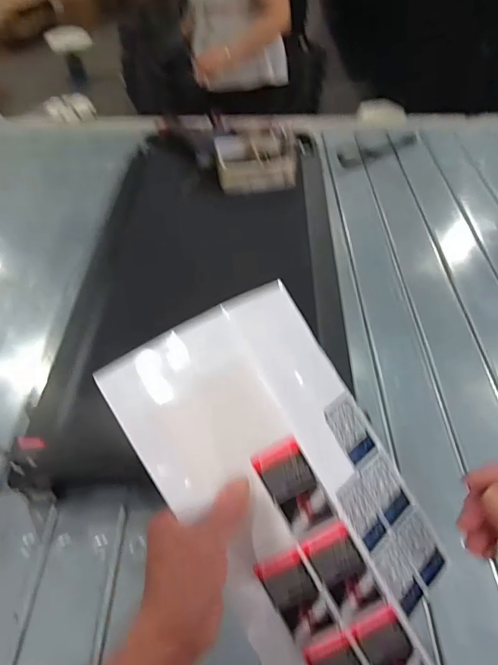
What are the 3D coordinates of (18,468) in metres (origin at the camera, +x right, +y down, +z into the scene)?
(-0.317, 0.188, 0.626)

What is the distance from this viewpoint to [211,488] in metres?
0.31

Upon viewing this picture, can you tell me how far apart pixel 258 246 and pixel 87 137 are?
0.77 meters

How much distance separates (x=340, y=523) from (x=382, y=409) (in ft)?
1.58

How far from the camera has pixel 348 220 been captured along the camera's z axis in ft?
3.90

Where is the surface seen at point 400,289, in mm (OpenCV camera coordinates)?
(321, -91, 995)

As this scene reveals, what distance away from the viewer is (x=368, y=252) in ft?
3.58

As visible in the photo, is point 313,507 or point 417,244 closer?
point 313,507

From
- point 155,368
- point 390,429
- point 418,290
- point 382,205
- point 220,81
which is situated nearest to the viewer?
point 155,368

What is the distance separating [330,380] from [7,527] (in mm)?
537

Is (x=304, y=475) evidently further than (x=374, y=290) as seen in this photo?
No

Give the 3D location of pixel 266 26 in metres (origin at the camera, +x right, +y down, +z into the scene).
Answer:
(0.058, -1.016, 1.587)

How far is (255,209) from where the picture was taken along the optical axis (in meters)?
1.15

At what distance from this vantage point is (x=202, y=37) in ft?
5.56

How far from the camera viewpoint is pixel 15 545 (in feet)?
2.03

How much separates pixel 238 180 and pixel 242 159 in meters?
0.07

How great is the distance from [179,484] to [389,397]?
55.8cm

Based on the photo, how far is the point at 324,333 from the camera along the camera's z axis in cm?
80.0

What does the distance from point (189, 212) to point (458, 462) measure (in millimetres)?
820

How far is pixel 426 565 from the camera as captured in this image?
360 mm

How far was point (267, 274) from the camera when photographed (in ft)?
3.85

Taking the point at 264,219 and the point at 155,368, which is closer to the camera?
the point at 155,368

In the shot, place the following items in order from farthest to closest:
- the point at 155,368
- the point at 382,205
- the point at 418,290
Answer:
the point at 382,205, the point at 418,290, the point at 155,368
